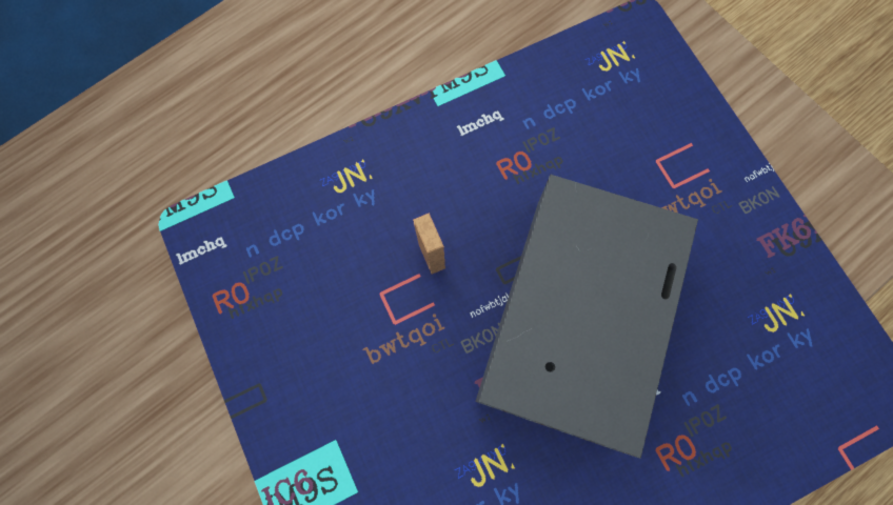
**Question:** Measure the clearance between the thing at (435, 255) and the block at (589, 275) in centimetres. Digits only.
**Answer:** 5

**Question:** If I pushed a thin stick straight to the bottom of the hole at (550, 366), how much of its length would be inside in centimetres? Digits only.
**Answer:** 1

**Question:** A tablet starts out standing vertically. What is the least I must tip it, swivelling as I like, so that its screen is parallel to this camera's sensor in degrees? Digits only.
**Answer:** 75

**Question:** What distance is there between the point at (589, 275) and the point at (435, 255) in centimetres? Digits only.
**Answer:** 10

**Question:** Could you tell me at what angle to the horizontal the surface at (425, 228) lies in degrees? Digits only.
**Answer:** 1

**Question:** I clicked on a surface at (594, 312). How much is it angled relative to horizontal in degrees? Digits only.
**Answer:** 0

